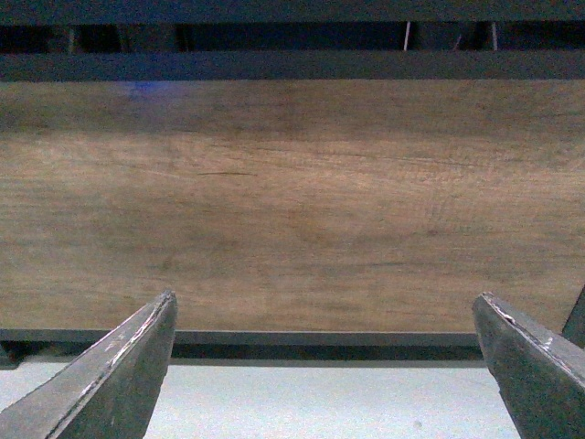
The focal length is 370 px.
what is distance of the spot at 180,241 to the camera
489 mm

which one closer to camera, the spot at 117,412 or the spot at 566,262?
the spot at 117,412

What is the depth value of the spot at 579,214?
448 mm

When you look at this picture and think about how far things are from the camera, which would you say is nearer, the spot at 56,299 or the spot at 202,174?
the spot at 202,174

